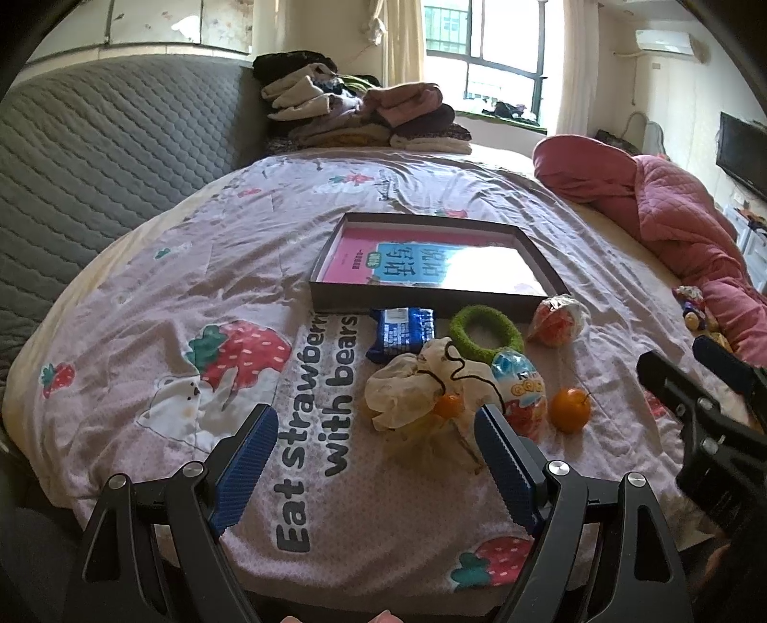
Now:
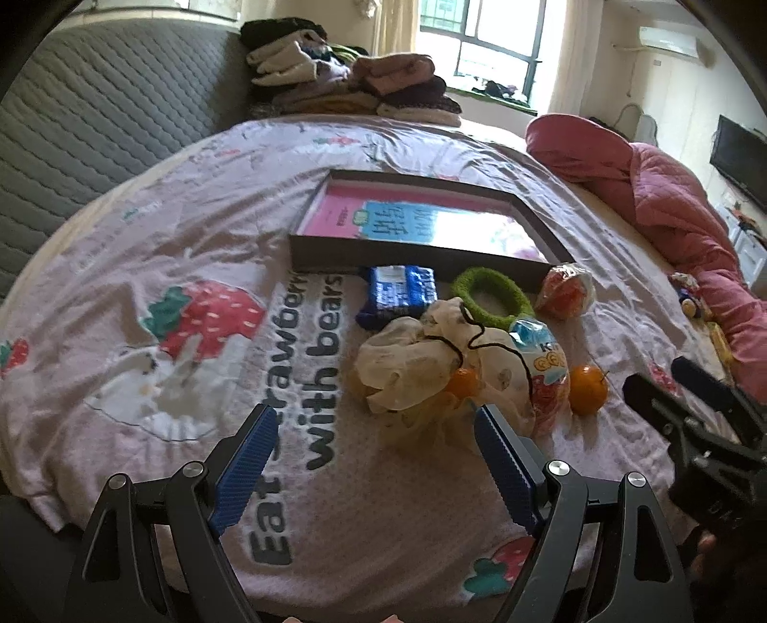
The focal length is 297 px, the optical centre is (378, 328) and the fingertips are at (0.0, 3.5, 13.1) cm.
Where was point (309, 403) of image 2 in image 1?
[328, 424]
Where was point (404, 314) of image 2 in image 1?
[405, 351]
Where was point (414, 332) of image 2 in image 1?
[411, 366]
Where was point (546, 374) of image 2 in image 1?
[521, 399]
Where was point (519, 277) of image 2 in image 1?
[514, 310]
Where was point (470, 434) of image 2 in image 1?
[461, 443]
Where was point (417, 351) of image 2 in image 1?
[409, 382]
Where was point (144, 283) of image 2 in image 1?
[183, 322]
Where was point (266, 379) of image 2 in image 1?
[293, 405]
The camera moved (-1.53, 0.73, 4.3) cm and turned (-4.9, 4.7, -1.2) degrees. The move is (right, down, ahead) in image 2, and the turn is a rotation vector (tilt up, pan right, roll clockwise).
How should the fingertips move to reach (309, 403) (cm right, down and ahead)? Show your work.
Same point in image 1: (328, 424)
Lens distortion: small
With the camera's turn undone = (328, 424) rotated by (4.9, -4.7, 1.2) degrees = (302, 397)
Disparity in x = 302 - 309 = -7 px, too small to triangulate
Depth ≈ 17.7 cm
Right of the camera ≈ -4.3 cm
Down from the camera ≈ 4.7 cm
From the fingertips = (right, down, depth) - fingertips = (-4.3, 4.7, 17.7) - (0.0, 3.5, 13.1) = (-4.3, 1.2, 4.6) cm
Would the fingertips close on that exact spot? no
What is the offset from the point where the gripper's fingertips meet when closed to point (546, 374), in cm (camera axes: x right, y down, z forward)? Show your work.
Same point in image 1: (521, 399)
Lens distortion: too large to triangulate
Depth ≈ 15.0 cm
Right of the camera ≈ 9.7 cm
Down from the camera ≈ 2.6 cm
From the fingertips = (right, down, depth) - fingertips = (9.7, 2.6, 15.0) - (0.0, 3.5, 13.1) = (9.7, -0.9, 1.9) cm
Would the fingertips close on that exact spot? no
